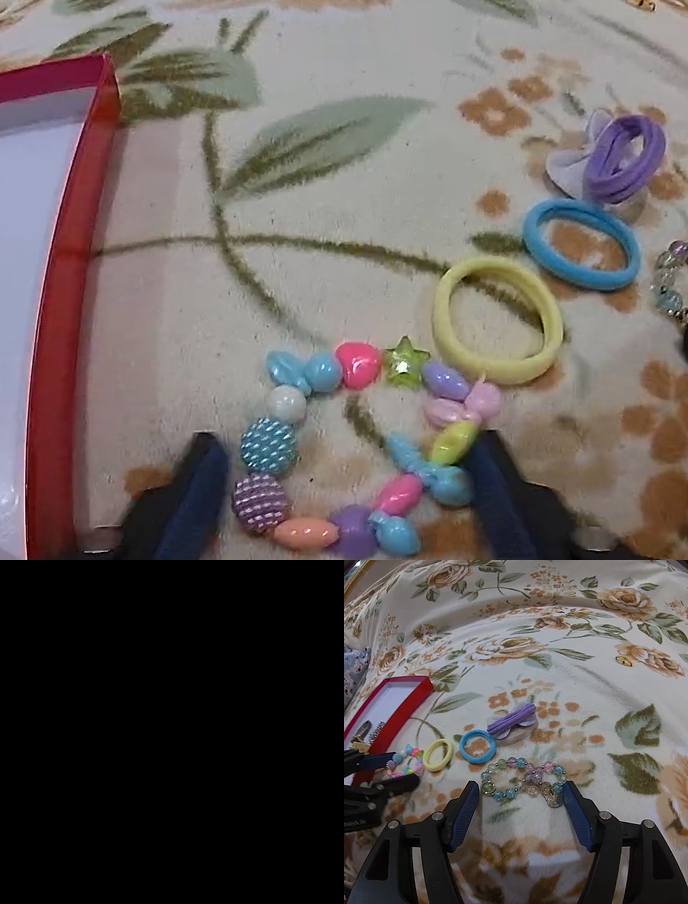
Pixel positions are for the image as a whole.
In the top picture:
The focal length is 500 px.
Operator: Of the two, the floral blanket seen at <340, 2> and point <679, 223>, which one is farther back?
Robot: the floral blanket seen at <340, 2>
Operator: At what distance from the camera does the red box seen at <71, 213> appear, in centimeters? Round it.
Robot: 13 cm
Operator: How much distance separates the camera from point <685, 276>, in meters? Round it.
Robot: 0.15 m
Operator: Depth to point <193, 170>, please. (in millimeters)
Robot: 166 mm
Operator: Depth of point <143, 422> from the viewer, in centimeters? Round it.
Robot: 12 cm
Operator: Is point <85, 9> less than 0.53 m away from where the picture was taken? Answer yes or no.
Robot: yes
